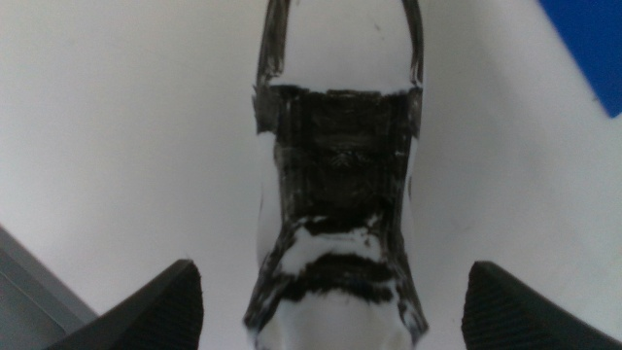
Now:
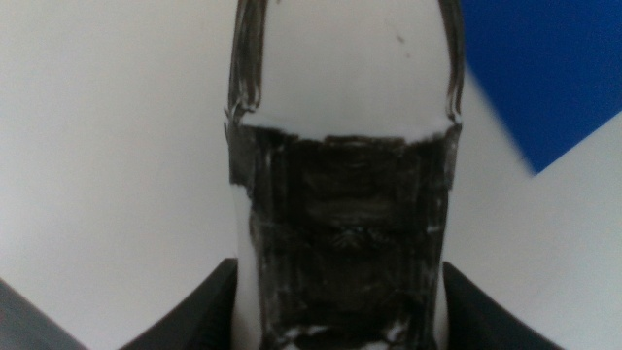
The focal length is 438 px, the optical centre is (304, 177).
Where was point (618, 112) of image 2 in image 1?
out of view
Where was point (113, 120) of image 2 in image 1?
[118, 22]
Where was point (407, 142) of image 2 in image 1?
moved
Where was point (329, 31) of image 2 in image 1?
moved
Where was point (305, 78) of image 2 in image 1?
moved
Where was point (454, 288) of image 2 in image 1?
on the gripper
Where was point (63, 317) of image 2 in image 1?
[54, 259]
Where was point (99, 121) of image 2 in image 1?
[102, 22]
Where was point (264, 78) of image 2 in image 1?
moved
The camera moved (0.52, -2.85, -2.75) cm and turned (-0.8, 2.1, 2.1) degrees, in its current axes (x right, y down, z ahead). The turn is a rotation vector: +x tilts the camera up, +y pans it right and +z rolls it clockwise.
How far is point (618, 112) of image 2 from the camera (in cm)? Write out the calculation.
Same point in image 1: out of view, so can't triangulate
Depth by eye ≈ 17.6 cm
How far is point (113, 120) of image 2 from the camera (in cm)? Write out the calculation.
Same point in image 1: (118, 22)
Lens distortion: small
With the camera's turn undone = (118, 22) rotated by (0.8, -2.1, -2.1) degrees = (92, 20)
Shift in y = 20 - 120 = -100 px
Pixels from centre = 20 - 177 = -157 px
Depth = (focal length * move down - pixels from centre * move ahead) / shift = (438 * (-2.85) - (-157) * (-2.75)) / (-100) = (-1248.3 - 431.75) / (-100) = -1680.05 / (-100) = 16.8 cm
